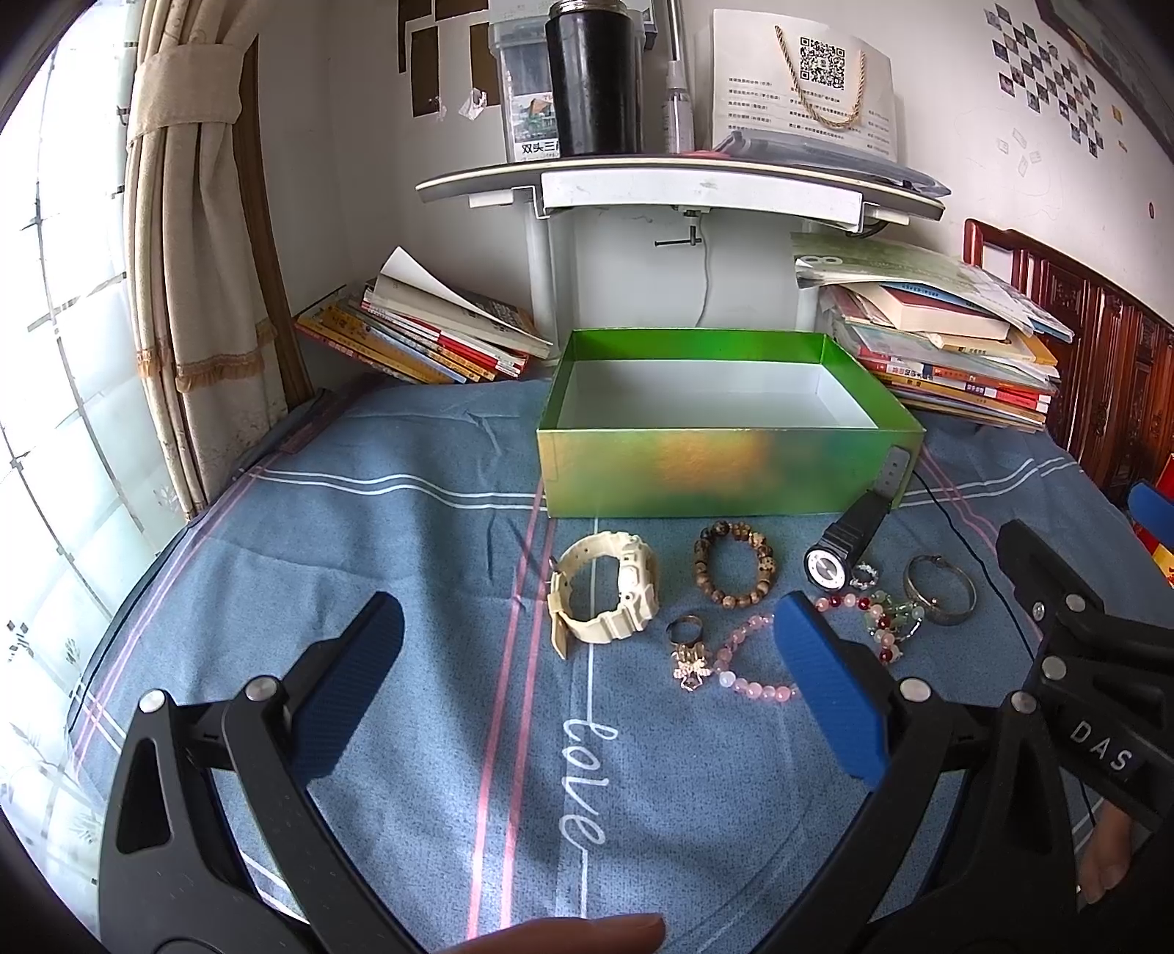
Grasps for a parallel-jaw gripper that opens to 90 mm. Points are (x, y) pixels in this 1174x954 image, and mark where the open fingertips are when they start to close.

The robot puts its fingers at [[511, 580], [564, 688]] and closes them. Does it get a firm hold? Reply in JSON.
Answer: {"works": false, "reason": "slips"}

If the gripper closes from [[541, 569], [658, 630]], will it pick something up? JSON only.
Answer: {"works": true}

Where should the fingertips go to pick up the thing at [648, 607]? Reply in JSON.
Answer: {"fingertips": [[531, 597], [677, 589]]}

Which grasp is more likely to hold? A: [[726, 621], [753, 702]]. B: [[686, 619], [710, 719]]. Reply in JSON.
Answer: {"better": "B", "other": "misses"}

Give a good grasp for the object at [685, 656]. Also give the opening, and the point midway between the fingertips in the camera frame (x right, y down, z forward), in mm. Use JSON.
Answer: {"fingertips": [[663, 646], [714, 693]], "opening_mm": 38, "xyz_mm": [52, 103, 208]}

